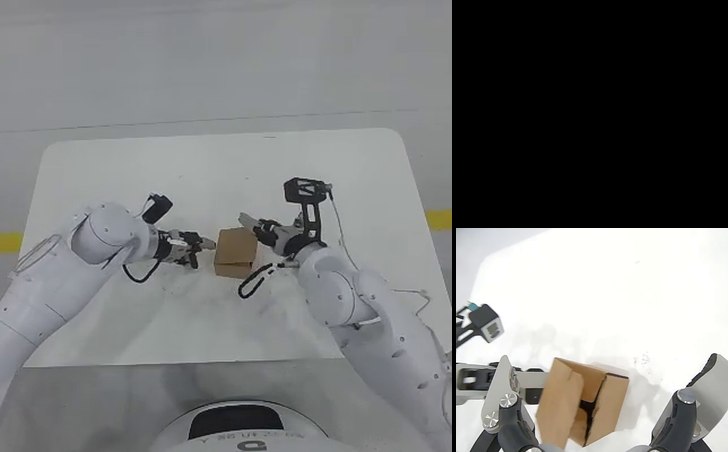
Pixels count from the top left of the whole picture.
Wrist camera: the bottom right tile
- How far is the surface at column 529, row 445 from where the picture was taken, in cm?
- 6.4 centimetres
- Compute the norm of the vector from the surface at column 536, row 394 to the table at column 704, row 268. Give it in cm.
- 31.8 centimetres
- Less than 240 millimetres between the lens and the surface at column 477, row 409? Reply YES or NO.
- NO
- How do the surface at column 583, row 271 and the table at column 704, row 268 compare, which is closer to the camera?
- The table at column 704, row 268
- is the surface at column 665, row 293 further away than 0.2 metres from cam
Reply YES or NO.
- YES
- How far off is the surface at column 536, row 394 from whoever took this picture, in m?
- 0.279 metres
